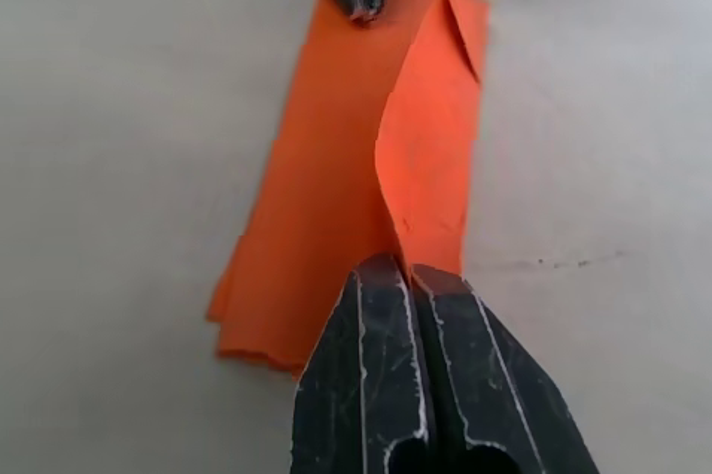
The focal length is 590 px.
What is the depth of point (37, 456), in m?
0.074
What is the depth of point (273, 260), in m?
0.101
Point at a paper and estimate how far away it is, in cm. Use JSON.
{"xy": [408, 190], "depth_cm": 11.6}
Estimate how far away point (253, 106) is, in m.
0.112
